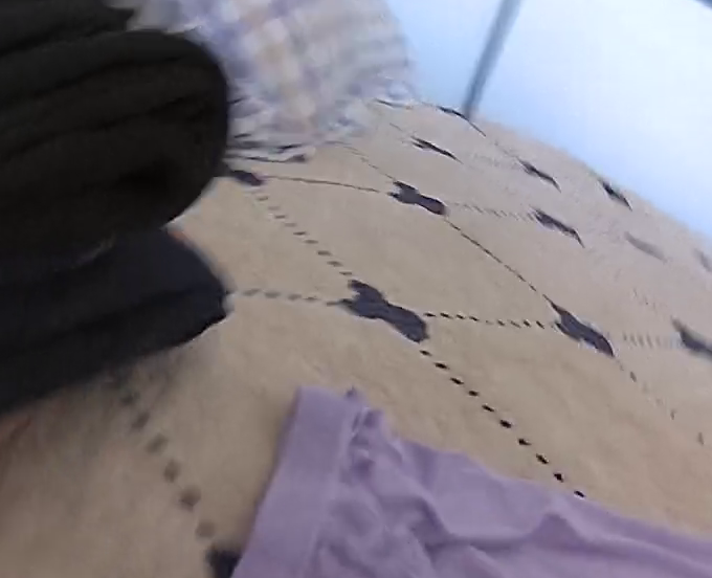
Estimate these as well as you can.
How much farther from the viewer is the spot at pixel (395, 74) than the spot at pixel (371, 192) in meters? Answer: 0.451
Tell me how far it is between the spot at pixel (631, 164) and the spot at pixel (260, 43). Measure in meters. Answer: 1.244
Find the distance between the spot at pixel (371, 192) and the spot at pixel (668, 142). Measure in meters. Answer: 1.214
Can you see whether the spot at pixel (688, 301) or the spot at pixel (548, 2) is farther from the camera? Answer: spot at pixel (548, 2)
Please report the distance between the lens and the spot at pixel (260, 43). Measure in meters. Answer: 0.700
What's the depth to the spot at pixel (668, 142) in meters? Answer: 1.685
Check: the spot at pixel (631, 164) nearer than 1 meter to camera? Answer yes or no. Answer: no
